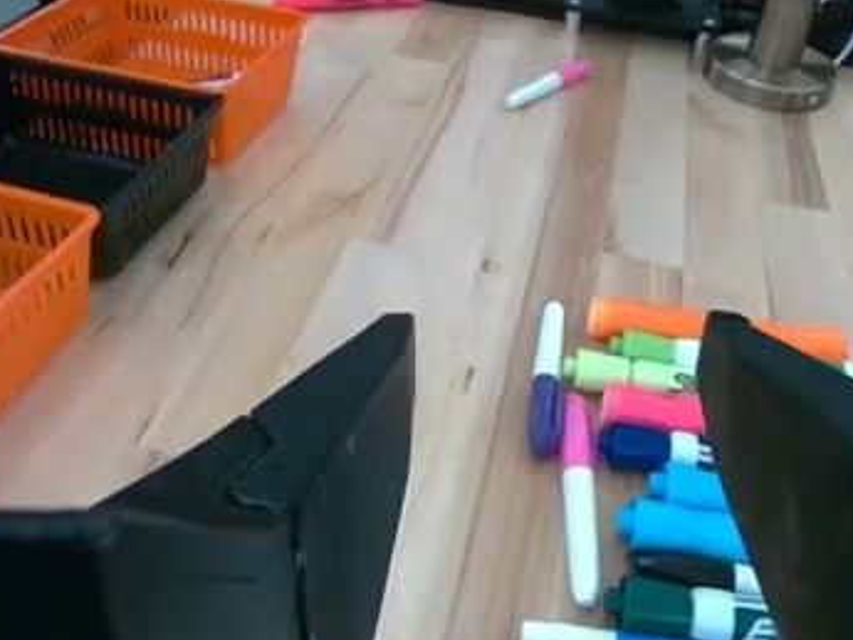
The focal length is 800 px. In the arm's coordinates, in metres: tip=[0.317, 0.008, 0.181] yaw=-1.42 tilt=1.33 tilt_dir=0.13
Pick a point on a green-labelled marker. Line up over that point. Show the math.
Green-labelled marker: at (663, 611)
Spot straight below the gripper: below the picture
Gap right in the picture ≈ 0.054 m
Gap up in the picture ≈ 0.066 m
Picture right, in the arm's axes = (cos(yaw), sin(yaw)) = (cos(-1.42), sin(-1.42)) = (0.150, -0.989)
Picture up, in the arm's axes = (-sin(yaw), cos(yaw)) = (0.989, 0.150)
Move = gap right × picture right + gap up × picture up = 0.054 × (0.150, -0.989) + 0.066 × (0.989, 0.150) = (0.073, -0.044) m
Goal = tip + move = (0.317, 0.008) + (0.073, -0.044) = (0.390, -0.036) m
Length of the move = √(0.073² + (-0.044)²) = 0.085 m
Lined up already (within 0.02 m)? 0.085 ≥ 0.02, so no
